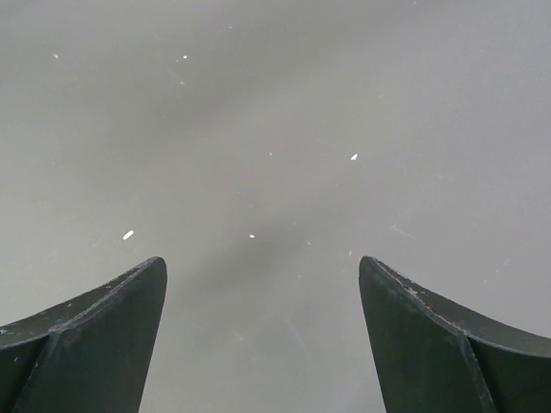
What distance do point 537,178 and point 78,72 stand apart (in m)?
0.398

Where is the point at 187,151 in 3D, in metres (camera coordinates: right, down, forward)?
(-0.067, -0.041, 0.284)

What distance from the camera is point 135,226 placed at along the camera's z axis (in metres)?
0.270

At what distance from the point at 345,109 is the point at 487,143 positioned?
0.136m

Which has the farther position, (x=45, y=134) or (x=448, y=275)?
(x=448, y=275)

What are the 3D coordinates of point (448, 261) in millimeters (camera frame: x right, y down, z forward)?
(146, 46, 315)

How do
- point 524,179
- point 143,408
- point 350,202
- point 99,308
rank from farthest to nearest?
point 524,179
point 350,202
point 143,408
point 99,308

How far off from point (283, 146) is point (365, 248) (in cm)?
10.5

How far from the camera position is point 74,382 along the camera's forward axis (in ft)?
0.251

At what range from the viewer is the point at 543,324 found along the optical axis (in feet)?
1.066

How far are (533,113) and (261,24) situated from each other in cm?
26.3

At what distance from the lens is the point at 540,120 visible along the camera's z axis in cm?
35.1

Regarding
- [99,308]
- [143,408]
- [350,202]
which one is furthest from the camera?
[350,202]

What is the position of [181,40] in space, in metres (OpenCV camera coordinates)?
(-0.074, -0.129, 0.293)

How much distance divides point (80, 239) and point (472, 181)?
1.052 feet

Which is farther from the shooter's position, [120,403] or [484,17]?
[484,17]

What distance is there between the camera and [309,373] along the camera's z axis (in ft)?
0.921

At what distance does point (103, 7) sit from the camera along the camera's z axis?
284 mm

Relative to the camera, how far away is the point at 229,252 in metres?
0.281

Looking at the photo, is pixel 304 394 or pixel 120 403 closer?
pixel 120 403

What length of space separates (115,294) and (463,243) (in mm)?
300

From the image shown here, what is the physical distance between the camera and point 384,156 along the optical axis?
1.034ft

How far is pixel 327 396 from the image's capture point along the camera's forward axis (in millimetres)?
281
